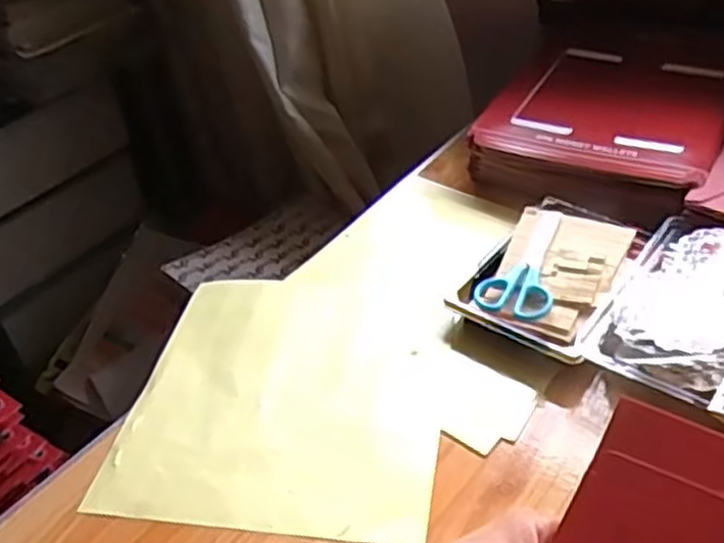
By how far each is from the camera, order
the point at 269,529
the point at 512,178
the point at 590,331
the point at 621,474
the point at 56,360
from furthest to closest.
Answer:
the point at 56,360, the point at 512,178, the point at 590,331, the point at 269,529, the point at 621,474

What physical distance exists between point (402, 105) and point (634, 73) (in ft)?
1.438

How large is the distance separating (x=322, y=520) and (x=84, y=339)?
0.857 m

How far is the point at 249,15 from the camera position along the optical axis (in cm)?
92.0

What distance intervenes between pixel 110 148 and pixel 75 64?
151 mm

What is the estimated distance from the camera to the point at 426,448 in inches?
19.00

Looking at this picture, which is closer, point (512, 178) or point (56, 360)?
point (512, 178)

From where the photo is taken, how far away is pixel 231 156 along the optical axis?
1.262 m

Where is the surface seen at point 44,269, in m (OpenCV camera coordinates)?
(-0.482, -0.002, 1.182)

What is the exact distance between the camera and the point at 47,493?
0.484 meters

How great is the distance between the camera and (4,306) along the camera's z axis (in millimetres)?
1148

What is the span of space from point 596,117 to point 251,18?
454 millimetres

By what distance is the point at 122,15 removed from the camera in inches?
43.30

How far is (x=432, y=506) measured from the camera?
0.449m

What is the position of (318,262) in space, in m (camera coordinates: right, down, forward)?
(-0.036, -0.007, 0.626)

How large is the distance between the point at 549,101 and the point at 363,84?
0.403 m

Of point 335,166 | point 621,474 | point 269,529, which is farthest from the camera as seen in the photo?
point 335,166

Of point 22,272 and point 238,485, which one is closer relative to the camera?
point 238,485

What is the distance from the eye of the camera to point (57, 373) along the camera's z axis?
1182mm

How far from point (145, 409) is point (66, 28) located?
0.697 metres

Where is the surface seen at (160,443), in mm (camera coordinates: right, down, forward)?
(-132, 113, 507)

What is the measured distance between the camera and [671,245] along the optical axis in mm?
559

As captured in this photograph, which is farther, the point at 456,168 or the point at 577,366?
the point at 456,168
